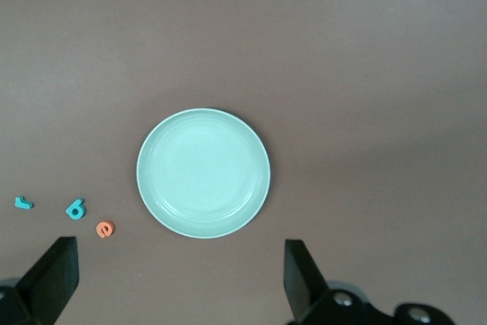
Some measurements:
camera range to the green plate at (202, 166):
54 centimetres
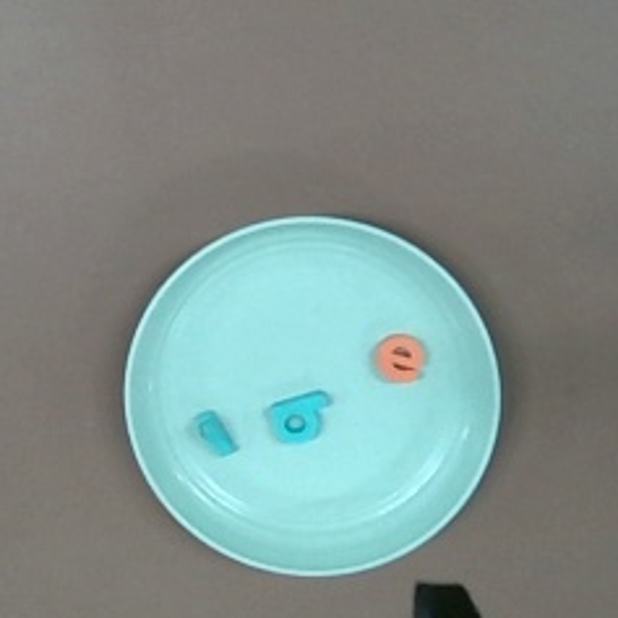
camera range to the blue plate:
56 centimetres
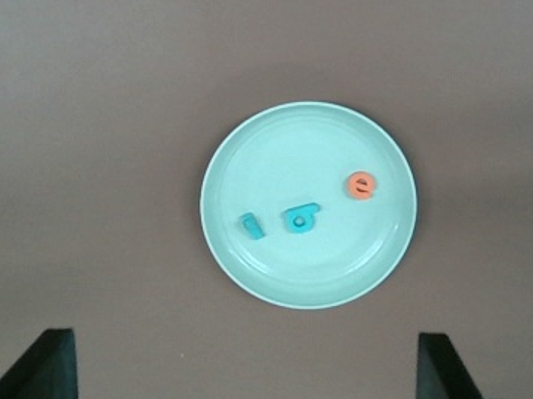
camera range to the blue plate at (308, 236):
56 centimetres
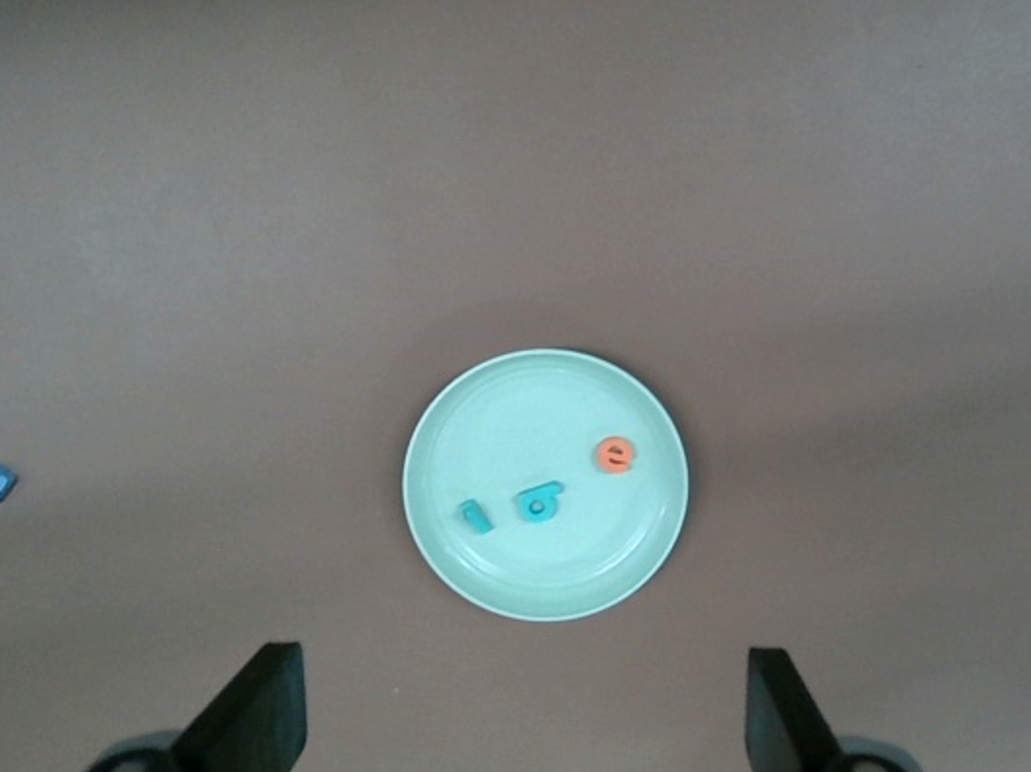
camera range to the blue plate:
55 centimetres
